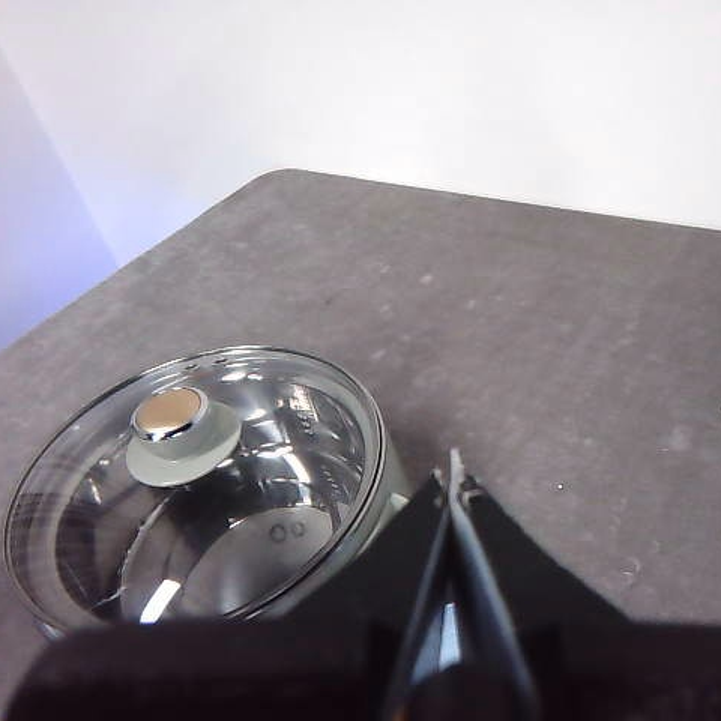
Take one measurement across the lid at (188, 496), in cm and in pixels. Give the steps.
True span: about 24.7 cm
Edges: (2, 543), (388, 446)
Apparent span = sqrt((388 - 2)^2 + (543 - 446)^2) = 398 px
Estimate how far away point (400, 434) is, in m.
0.630
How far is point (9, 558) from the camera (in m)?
0.417
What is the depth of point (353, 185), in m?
1.035
